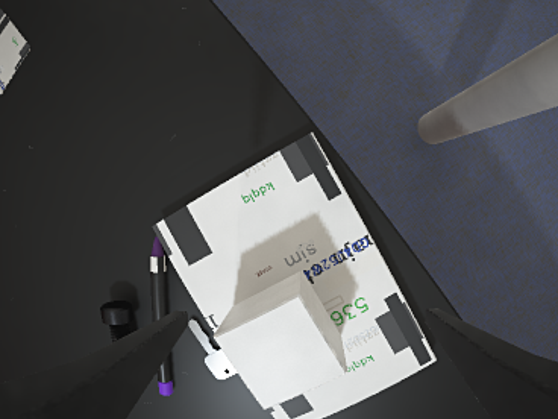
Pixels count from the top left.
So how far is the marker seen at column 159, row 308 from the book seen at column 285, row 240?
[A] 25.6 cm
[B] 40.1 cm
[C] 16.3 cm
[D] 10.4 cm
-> [D] 10.4 cm
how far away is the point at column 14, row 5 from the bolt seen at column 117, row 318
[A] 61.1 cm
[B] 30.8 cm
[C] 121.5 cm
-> [B] 30.8 cm
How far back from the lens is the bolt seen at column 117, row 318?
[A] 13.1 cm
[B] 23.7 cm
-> [B] 23.7 cm
